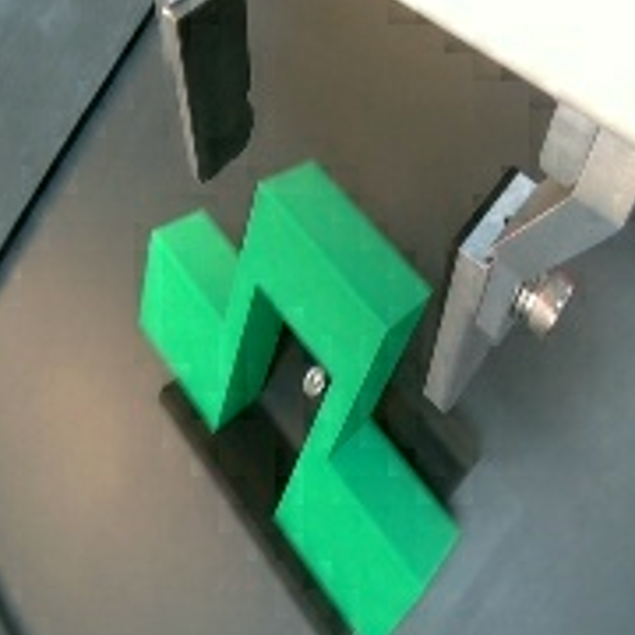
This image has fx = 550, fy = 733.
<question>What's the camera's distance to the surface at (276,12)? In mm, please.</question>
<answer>about 312 millimetres</answer>
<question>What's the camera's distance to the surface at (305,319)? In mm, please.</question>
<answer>about 196 millimetres</answer>
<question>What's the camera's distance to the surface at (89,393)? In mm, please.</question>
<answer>about 309 millimetres</answer>
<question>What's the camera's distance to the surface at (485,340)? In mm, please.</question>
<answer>about 130 millimetres</answer>
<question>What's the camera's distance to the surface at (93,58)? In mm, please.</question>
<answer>about 325 millimetres</answer>
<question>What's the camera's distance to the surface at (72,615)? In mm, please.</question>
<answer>about 293 millimetres</answer>
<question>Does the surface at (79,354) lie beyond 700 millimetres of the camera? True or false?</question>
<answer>false</answer>
